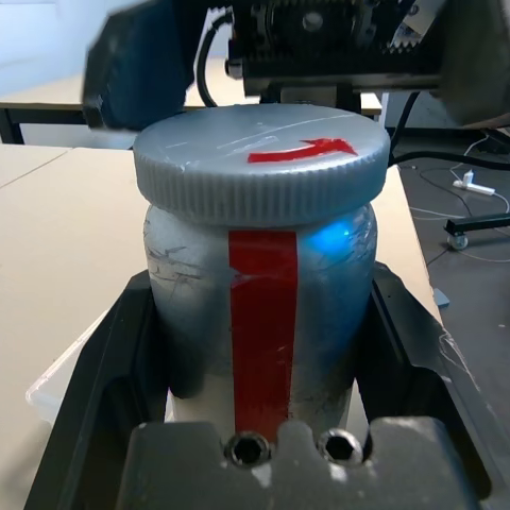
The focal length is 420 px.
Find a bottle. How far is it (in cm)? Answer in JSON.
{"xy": [259, 308], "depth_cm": 8.4}
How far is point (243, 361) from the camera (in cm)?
9.2
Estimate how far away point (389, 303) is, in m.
0.096
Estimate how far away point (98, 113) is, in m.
0.089
